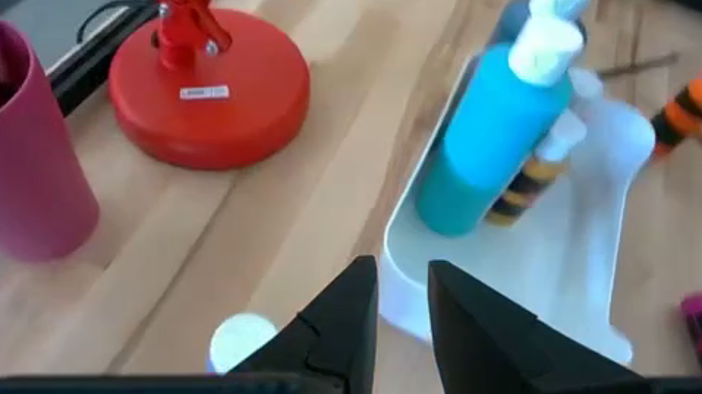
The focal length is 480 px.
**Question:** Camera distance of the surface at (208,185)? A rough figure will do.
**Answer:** The surface at (208,185) is at a depth of 0.33m.

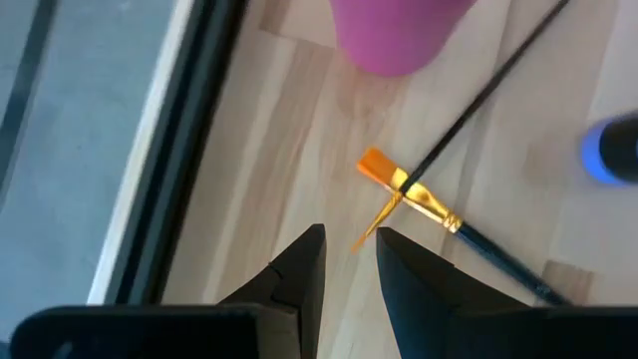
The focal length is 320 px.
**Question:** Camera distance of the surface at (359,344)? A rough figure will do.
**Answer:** The surface at (359,344) is at a depth of 0.17m.

